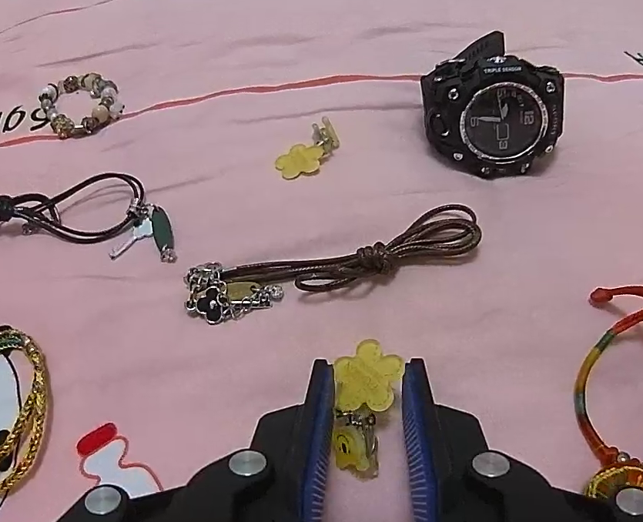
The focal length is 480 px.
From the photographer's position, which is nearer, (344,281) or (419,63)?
(344,281)

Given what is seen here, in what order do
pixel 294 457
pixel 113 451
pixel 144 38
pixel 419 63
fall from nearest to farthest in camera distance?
pixel 294 457, pixel 113 451, pixel 419 63, pixel 144 38

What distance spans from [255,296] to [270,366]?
2.6 centimetres

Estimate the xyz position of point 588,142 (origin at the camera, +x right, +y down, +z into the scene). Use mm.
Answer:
(131, -59, 202)

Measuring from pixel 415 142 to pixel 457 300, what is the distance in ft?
0.284

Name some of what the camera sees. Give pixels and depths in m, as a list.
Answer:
- yellow flower charm [364,381]: 0.119 m
- black watch [490,118]: 0.182 m

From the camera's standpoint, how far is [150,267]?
165mm

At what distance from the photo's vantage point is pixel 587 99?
22.8 cm

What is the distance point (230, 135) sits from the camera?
21.2cm

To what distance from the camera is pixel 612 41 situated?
11.04 inches

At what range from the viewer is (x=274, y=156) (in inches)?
7.89

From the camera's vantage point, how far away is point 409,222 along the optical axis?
6.79 inches

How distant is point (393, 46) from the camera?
0.265 meters

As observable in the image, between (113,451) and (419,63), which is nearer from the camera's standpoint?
(113,451)

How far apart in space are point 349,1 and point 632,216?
25.7cm

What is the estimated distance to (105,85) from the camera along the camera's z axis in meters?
0.255

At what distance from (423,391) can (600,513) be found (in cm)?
4.9

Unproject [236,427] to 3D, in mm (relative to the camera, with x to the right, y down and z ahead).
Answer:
(-25, 47, 127)
